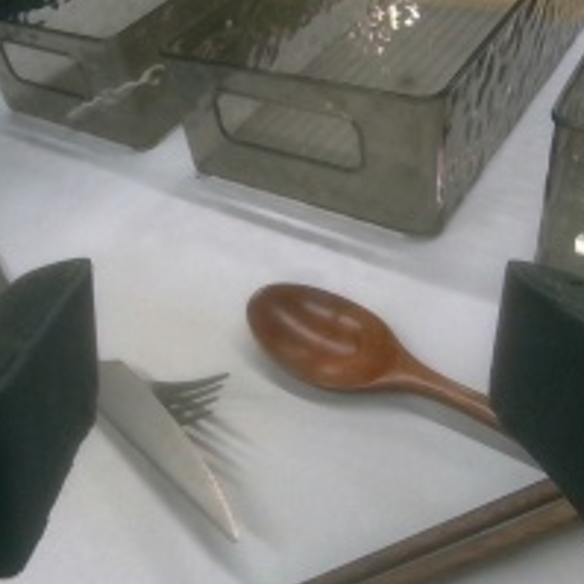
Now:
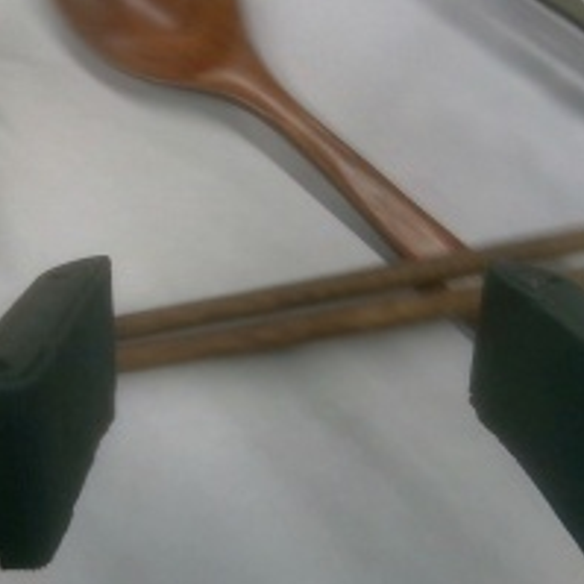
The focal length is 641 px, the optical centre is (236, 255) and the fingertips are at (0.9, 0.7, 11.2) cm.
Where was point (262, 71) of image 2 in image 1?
[419, 366]
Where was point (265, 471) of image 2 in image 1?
out of view
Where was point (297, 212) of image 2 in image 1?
[476, 457]
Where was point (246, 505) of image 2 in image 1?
out of view
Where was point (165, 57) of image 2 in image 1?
[353, 372]
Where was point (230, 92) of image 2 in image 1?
[401, 385]
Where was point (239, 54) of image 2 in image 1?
[400, 360]
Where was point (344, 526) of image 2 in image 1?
out of view
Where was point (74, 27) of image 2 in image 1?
[285, 369]
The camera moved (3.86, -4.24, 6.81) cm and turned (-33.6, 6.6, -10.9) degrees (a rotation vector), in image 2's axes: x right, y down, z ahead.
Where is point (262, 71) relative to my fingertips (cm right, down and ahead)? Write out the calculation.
Same point in image 1: (419, 366)
Lens distortion: small
With the camera's turn undone = (419, 366) rotated by (33.6, -6.6, 10.9) degrees = (361, 5)
Disparity in x = 361 - 262 = 99 px
Pixels from centre = 361 - 236 = 125 px
Depth = (focal length · move right - pixels from centre · move ahead) / disparity = (641 · 3.86 - 125 · 6.81) / 99 = (2474.26 - 851.25) / 99 = 1623.01 / 99 = 16.4 cm
Right of the camera = (x - centre x) · depth / focal length = (262 - 236) · 16.4 / 641 = 0.7 cm
Down from the camera = (y - centre y) · depth / focal length = (71 - 255) · 16.4 / 641 = -4.7 cm
Offset = (right, down, depth) - fingertips = (0.7, -4.7, 16.4) - (0.9, 0.7, 11.2) = (-0.2, -5.4, 5.2) cm
Is that point where the fingertips would close? no
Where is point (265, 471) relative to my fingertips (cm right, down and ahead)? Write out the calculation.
Same point in image 1: out of view, so can't triangulate
Depth ≈ 14.9 cm
Right of the camera = (x - centre x) · depth / focal length = (265 - 236) · 14.9 / 641 = 0.7 cm
Down from the camera = (y - centre y) · depth / focal length = (471 - 255) · 14.9 / 641 = 5.0 cm
Offset = (right, down, depth) - fingertips = (0.7, 5.0, 14.9) - (0.9, 0.7, 11.2) = (-0.2, 4.3, 3.7) cm
Is that point where the fingertips would close? no
